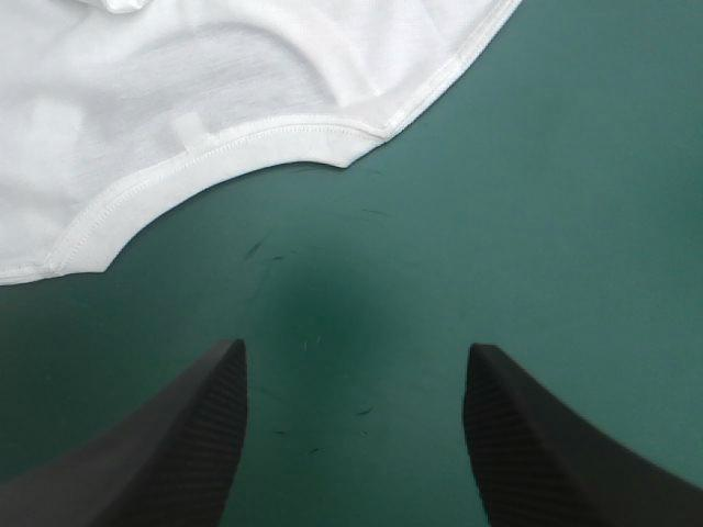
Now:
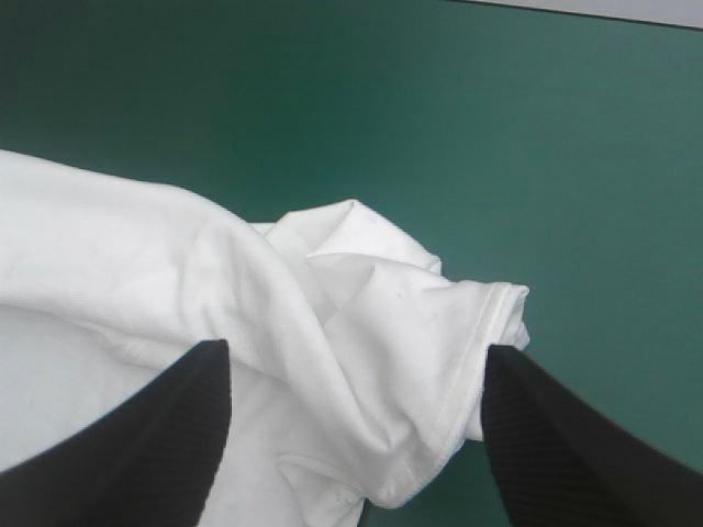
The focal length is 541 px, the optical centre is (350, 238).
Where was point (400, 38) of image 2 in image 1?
out of view
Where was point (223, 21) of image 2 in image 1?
out of view
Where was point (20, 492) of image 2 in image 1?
on the gripper
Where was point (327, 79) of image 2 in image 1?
out of view
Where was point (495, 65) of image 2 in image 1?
out of view
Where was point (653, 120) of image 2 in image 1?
out of view
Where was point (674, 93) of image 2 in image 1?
out of view
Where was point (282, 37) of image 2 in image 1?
out of view
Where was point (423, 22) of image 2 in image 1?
out of view
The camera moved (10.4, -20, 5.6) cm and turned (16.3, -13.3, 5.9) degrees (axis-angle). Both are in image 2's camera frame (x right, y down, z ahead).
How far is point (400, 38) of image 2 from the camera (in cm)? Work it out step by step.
Match in image 1: out of view, so can't triangulate
Depth by eye ~ 33.8 cm
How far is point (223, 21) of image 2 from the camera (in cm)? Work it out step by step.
Match in image 1: out of view, so can't triangulate
Depth by eye ~ 36.6 cm
